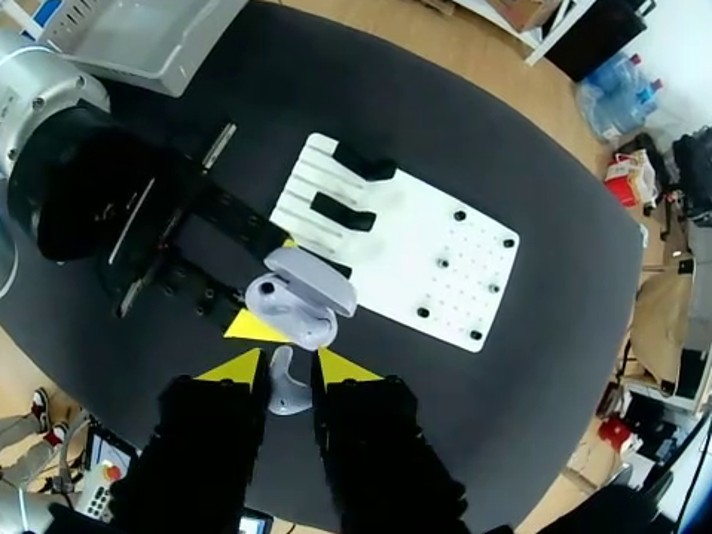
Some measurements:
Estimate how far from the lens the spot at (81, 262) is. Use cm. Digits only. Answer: 29.0
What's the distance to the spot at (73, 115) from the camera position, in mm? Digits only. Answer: 77
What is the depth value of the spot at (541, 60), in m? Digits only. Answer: 1.274
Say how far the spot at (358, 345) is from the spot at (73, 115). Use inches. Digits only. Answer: 13.1
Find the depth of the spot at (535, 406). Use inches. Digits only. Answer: 15.4
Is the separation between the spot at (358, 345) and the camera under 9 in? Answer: no
